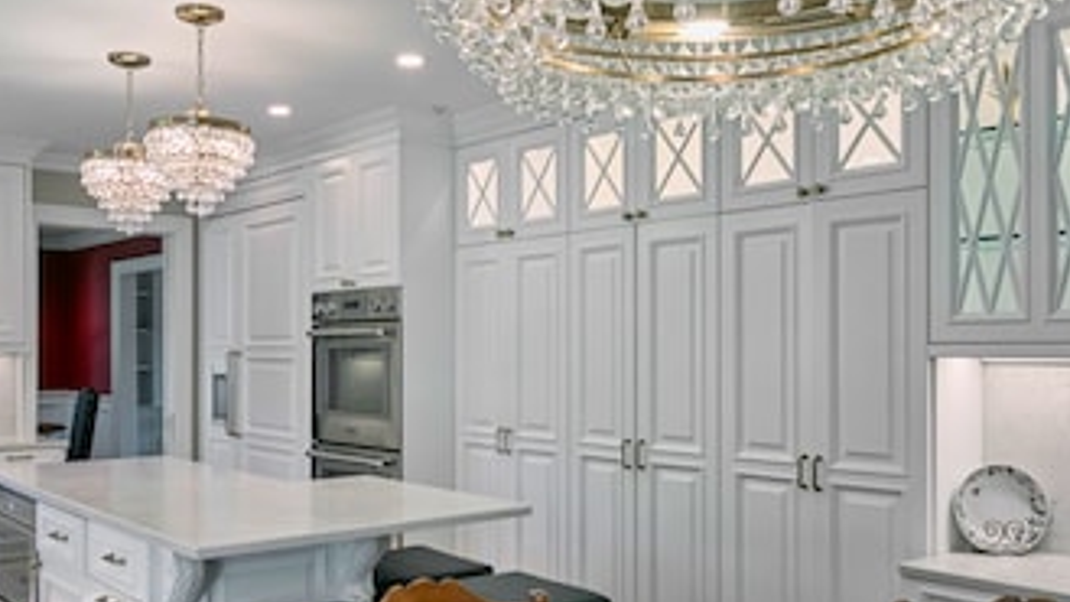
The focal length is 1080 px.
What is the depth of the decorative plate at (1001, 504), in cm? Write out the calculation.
Edge pixels: (949, 508), (1051, 508)
Physical size ≈ 29.5 cm
Size in pixels = 1051 - 949 = 102 px
Distance = focal length · physical size / size in pixels = 1080 · 29.5 / 102 = 312.4 cm
